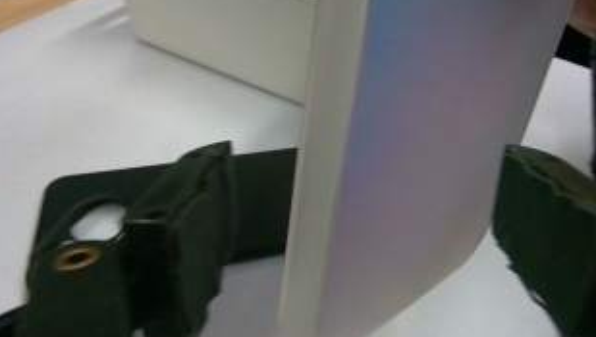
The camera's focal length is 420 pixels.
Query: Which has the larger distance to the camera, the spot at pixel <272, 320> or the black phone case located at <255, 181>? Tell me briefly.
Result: The black phone case located at <255, 181>, I'd say.
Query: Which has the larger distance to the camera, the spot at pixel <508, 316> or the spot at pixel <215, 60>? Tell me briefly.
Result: The spot at pixel <215, 60>, I'd say.
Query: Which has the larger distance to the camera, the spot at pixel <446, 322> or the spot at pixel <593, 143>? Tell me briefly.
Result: The spot at pixel <593, 143>, I'd say.
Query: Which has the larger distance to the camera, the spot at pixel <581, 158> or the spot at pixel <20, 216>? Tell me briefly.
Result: The spot at pixel <581, 158>, I'd say.
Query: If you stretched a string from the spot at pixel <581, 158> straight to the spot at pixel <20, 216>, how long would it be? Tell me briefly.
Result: Just about 39.2 centimeters.
